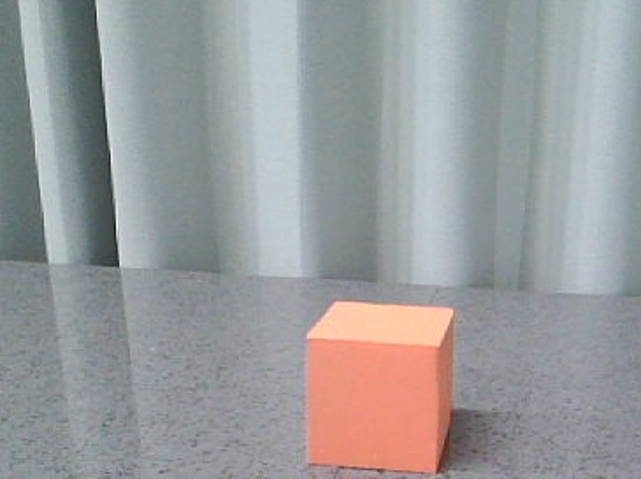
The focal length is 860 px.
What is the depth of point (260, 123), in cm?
70.8
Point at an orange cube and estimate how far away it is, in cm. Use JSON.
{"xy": [381, 385], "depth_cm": 38.5}
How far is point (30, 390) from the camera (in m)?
0.483
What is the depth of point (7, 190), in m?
0.771
